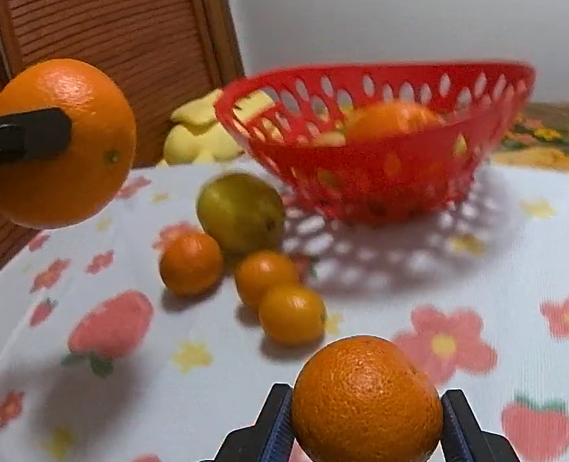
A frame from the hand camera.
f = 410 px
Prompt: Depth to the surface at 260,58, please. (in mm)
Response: 2356 millimetres

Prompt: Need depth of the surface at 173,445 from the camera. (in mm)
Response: 181 millimetres

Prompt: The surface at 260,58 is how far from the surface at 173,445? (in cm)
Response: 247.1 centimetres

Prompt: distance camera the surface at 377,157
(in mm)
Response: 218 millimetres

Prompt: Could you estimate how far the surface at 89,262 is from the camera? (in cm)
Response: 37.6 centimetres

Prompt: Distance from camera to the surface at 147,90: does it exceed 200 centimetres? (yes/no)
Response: No

